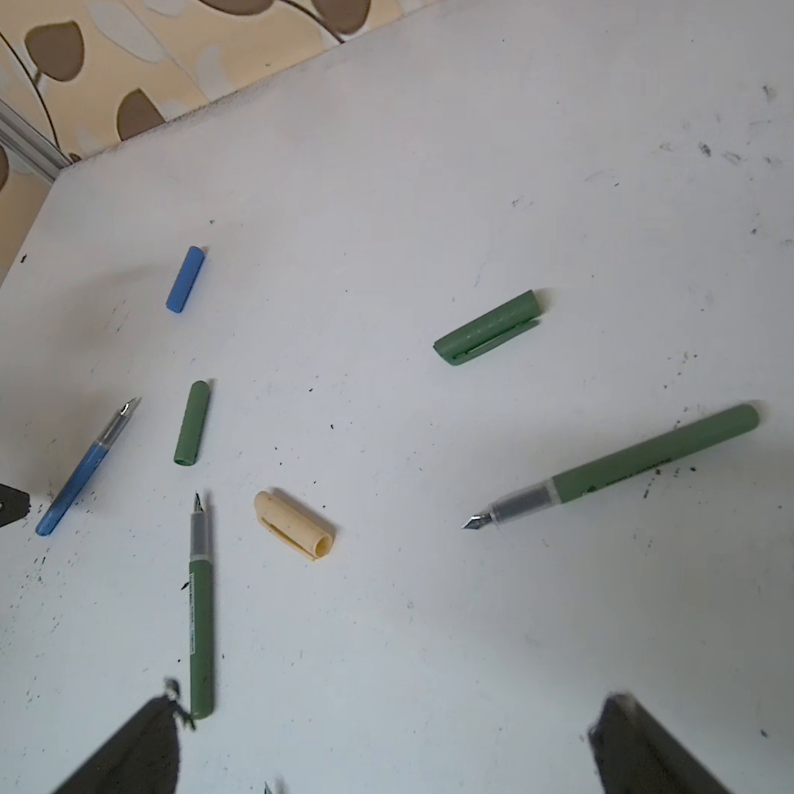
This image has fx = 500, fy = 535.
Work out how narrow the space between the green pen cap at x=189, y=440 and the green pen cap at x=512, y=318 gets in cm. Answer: 17.9cm
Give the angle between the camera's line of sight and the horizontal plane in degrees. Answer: 51°
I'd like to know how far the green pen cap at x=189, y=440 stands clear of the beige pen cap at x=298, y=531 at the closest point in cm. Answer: 7.7cm
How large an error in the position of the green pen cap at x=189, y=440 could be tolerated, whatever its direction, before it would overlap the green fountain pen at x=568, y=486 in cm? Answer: 20.3cm
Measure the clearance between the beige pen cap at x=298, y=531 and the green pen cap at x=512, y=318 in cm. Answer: 10.8cm
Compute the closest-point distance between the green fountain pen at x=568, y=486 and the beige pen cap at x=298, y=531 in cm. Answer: 7.7cm
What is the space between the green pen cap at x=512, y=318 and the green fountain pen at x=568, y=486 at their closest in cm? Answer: 7.8cm
